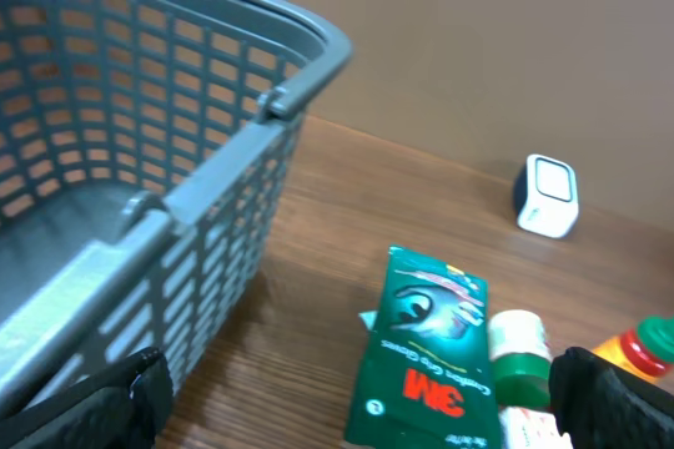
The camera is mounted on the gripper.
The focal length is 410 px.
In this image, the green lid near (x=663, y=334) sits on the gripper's right.
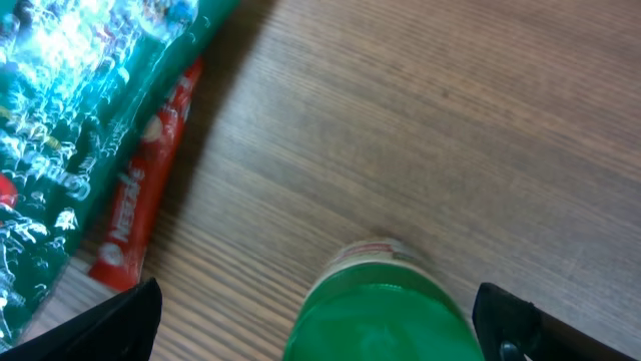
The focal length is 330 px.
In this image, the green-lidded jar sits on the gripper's right.
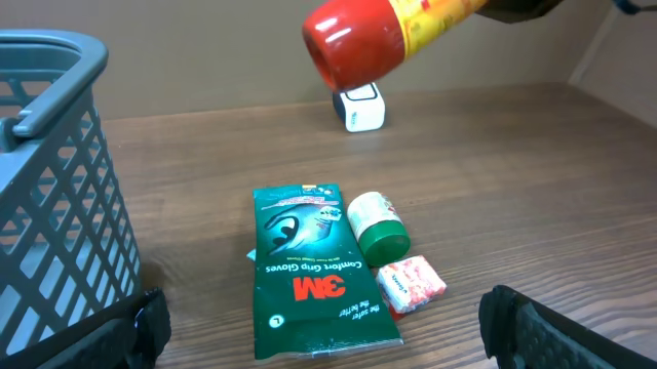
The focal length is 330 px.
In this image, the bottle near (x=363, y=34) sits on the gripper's right.
